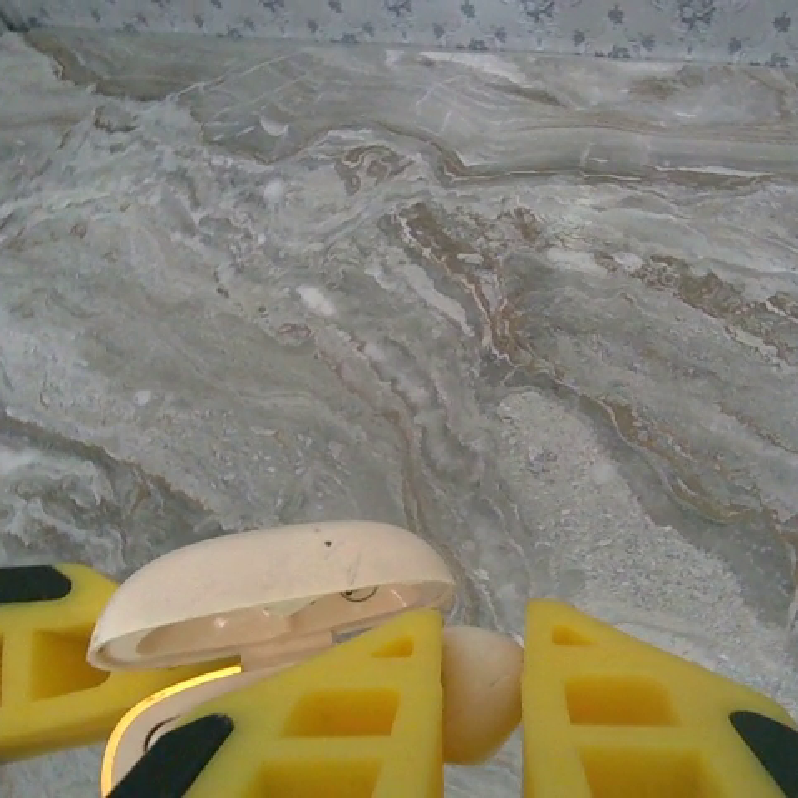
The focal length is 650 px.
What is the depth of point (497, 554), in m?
0.302
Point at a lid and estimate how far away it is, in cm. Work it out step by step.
Position in the image: (271, 591)
Edges: (91, 636), (447, 565)
Size in the image = sqrt((447 - 91)**2 + (636 - 565)**2) = 363 px
True size ~ 5.0 cm
Depth = focal length * true size / size in the image = 650 * 5.0 / 363 = 9.0 cm
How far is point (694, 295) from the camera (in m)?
0.362
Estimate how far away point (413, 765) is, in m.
0.057
